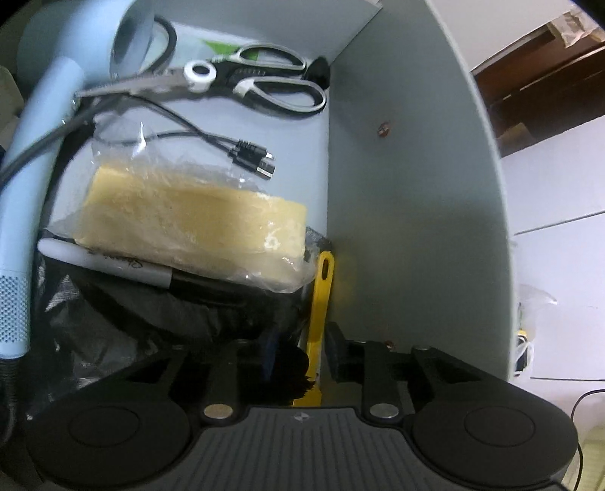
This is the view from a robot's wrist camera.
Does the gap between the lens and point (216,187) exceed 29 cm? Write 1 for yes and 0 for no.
0

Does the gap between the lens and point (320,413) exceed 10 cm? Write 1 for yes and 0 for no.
0

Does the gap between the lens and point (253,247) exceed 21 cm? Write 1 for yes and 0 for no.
0

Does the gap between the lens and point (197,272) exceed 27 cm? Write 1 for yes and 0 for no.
0

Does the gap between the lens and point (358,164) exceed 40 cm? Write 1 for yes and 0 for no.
0

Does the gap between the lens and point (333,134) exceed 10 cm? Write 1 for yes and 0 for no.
1

